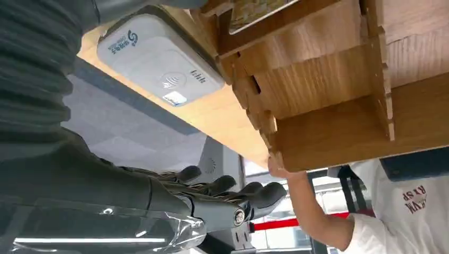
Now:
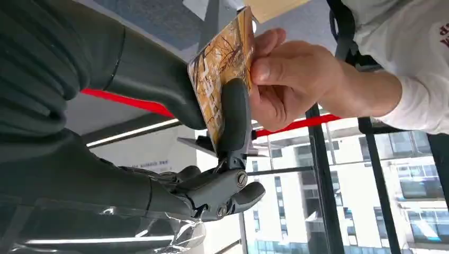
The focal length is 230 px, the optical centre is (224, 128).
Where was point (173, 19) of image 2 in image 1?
hidden
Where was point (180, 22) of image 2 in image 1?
hidden
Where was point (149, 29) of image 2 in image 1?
[160, 118]
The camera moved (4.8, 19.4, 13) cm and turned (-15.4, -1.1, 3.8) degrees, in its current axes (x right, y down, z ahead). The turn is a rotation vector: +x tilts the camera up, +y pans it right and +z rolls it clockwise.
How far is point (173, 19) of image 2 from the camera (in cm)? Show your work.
Match in image 1: hidden, so can't triangulate
Depth by eye ≈ 161.0 cm
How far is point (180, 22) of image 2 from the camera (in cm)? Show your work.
Match in image 1: hidden, so can't triangulate
Depth by eye ≈ 165.0 cm
